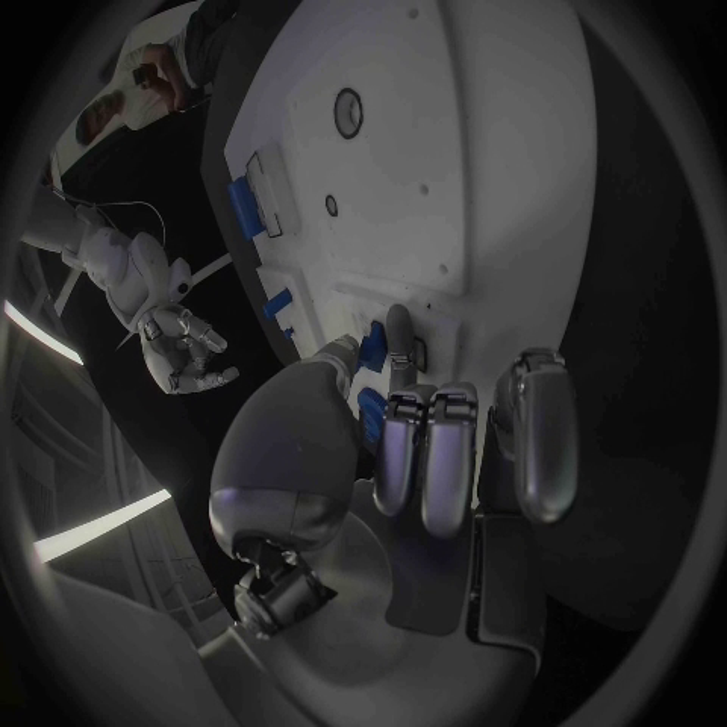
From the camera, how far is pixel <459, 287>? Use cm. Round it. 9
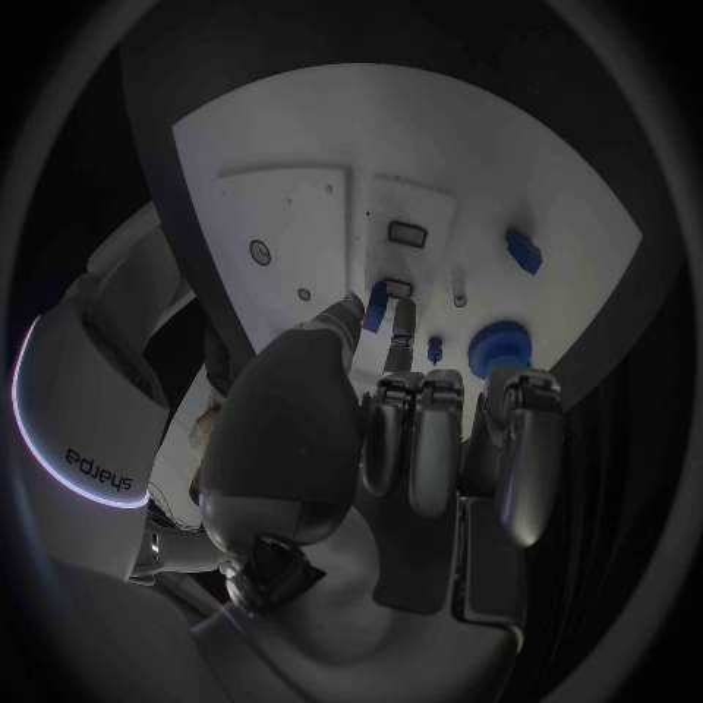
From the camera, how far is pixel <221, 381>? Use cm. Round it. 103
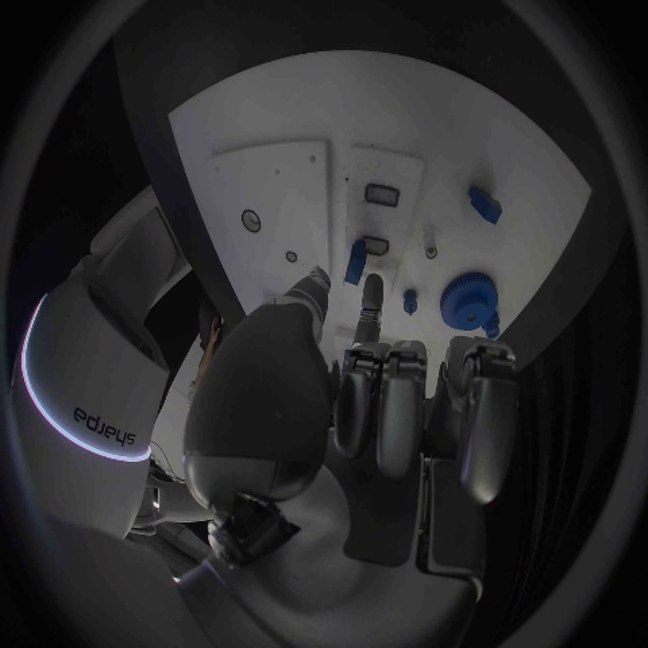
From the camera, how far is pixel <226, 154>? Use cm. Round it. 12
